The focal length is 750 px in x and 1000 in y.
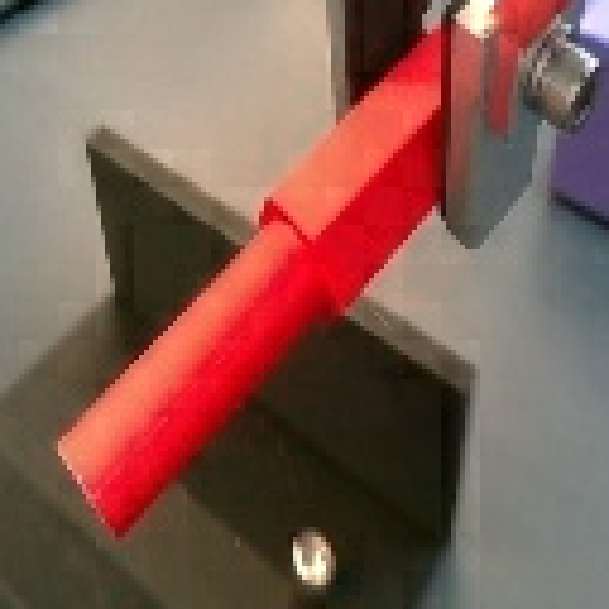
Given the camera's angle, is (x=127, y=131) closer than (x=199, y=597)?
No

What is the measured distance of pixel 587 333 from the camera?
0.234 metres

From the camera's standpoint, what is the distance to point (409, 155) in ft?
0.449

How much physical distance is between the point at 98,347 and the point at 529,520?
129 millimetres

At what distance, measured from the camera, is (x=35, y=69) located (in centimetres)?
32.9

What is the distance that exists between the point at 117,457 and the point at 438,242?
161 mm

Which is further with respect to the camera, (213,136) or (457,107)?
(213,136)

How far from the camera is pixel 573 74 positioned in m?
0.113

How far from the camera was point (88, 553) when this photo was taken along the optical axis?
18.3 centimetres

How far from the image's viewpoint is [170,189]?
0.200 m

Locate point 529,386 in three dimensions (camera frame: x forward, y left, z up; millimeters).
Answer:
(223, -69, -19)

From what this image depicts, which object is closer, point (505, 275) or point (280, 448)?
point (280, 448)

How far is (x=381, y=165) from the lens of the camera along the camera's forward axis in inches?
5.27

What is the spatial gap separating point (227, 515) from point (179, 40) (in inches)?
7.82

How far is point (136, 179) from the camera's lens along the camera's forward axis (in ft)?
0.671

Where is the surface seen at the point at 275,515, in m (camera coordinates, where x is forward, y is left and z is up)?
(0.192, 0.007, -0.040)

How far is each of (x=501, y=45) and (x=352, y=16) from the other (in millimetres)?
32
